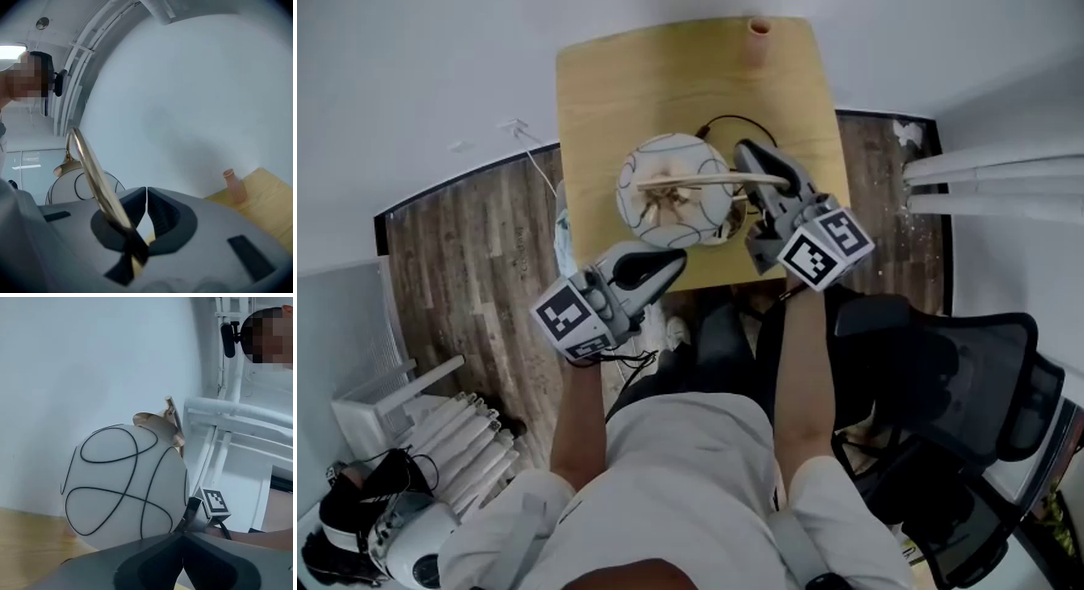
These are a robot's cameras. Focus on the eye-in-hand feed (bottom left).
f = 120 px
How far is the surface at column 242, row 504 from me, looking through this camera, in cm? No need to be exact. Roughly 93 centimeters.
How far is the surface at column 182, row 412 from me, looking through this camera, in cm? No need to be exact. Roughly 128 centimeters.
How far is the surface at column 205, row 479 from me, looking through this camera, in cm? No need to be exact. Roughly 108 centimeters.
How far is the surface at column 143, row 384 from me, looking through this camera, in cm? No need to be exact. Roughly 75 centimeters.
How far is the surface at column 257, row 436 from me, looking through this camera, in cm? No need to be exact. Roughly 102 centimeters.
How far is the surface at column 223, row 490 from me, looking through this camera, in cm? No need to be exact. Roughly 110 centimeters.
